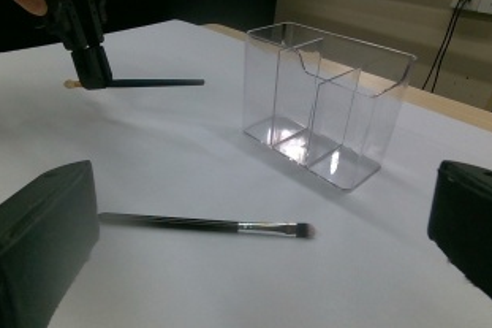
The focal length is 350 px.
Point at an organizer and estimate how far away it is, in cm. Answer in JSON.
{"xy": [328, 80], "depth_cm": 24.7}
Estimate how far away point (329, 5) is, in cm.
159.4
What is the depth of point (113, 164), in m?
0.305
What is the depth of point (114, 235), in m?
0.236
